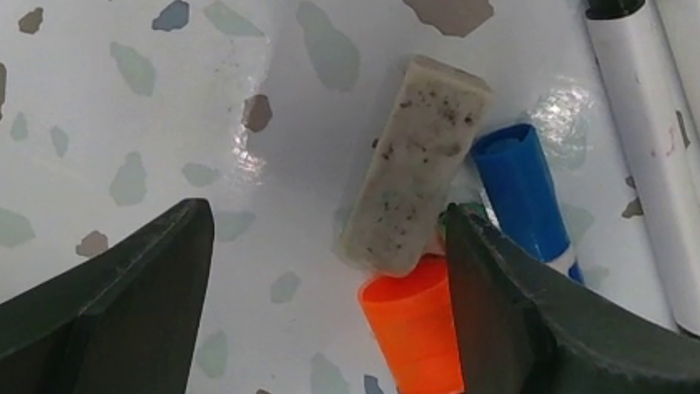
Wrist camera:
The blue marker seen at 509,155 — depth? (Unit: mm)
148 mm.
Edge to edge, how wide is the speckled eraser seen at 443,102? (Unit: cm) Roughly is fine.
2 cm.
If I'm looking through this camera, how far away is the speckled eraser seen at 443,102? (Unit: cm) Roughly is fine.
15 cm.
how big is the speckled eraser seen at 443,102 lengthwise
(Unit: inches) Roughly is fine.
2 in.
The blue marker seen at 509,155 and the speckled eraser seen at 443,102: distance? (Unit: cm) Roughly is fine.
2 cm.
